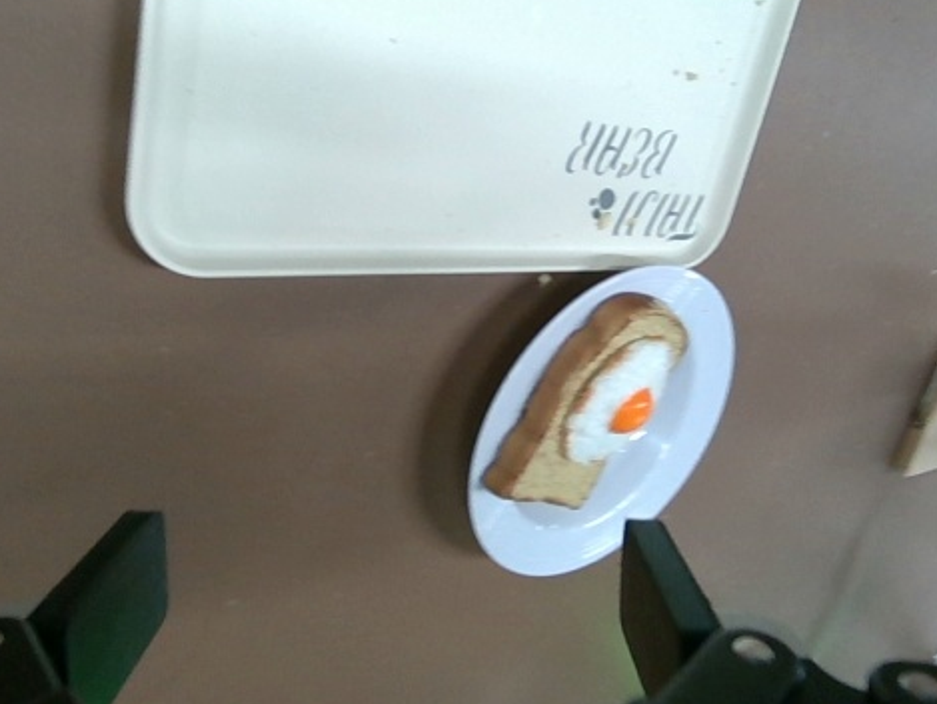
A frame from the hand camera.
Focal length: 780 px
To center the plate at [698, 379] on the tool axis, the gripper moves 18.2 centimeters right and 4.5 centimeters down.
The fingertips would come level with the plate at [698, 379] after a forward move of 35.8 centimeters.
